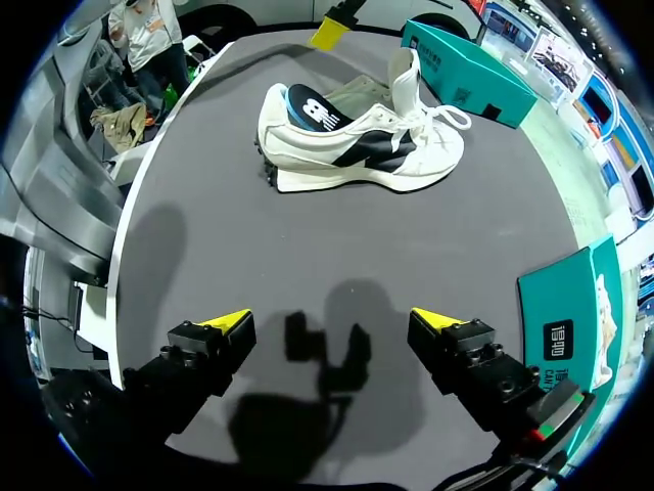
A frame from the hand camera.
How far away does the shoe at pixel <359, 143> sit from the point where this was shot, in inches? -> 8.1
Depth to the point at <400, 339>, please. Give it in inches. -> 8.2
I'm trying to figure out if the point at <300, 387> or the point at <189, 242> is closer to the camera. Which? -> point at <300, 387>
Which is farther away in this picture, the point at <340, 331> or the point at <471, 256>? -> point at <471, 256>
